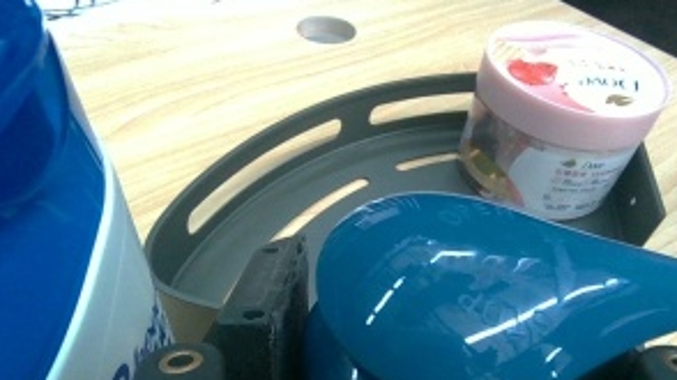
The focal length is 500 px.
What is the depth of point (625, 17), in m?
1.190
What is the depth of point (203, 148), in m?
0.301
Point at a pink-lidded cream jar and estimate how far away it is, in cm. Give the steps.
Pixel: (572, 90)
Edges: (478, 94), (635, 147)
Size in the image = √((635 − 478)² + (147 − 94)²) = 166 px
Real size ≈ 8.3 cm
Distance = focal length × real size ÷ size in the image = 500 × 8.3 ÷ 166 = 25.0 cm
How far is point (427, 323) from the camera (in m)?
0.066
